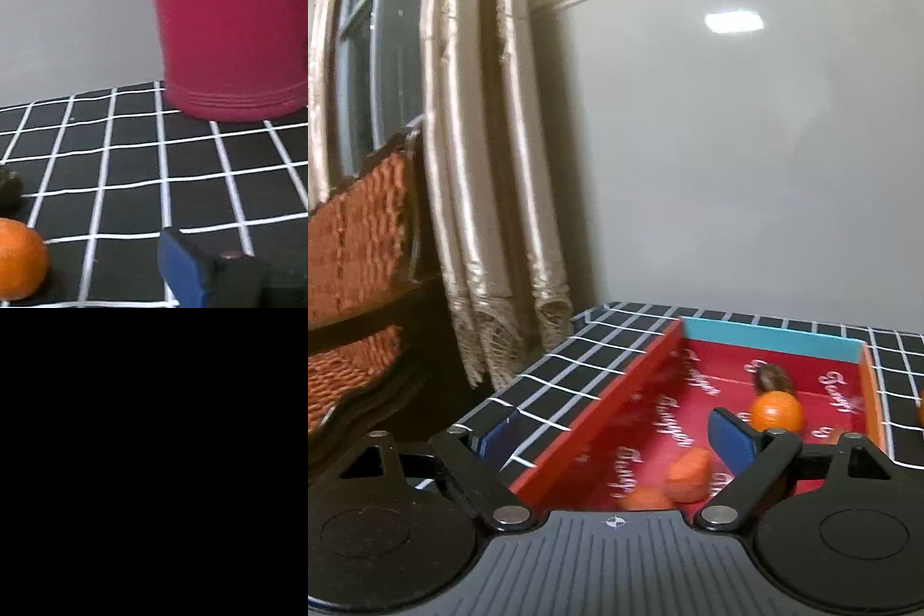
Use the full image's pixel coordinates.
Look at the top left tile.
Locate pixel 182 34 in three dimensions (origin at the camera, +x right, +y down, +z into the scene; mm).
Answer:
(22, -85, 301)

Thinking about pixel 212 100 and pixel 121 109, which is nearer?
pixel 212 100

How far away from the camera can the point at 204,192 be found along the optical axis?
0.24 meters

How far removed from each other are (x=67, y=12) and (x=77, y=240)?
244mm

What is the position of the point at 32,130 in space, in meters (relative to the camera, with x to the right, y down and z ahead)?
(-0.098, -0.019, 0.342)

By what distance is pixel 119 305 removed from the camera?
0.590 feet

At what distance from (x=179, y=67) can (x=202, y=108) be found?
0.116ft

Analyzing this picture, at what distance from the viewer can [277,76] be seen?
29.5 cm

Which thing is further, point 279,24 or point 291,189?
point 279,24

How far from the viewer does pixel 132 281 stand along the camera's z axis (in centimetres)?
19.3

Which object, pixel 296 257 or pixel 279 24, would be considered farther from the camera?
pixel 279 24

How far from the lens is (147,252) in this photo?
0.21 meters

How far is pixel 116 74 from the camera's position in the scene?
0.41 m

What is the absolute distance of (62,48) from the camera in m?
0.40

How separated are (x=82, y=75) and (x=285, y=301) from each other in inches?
14.07

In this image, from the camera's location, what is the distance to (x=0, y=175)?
245mm

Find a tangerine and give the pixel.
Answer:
[15,262]
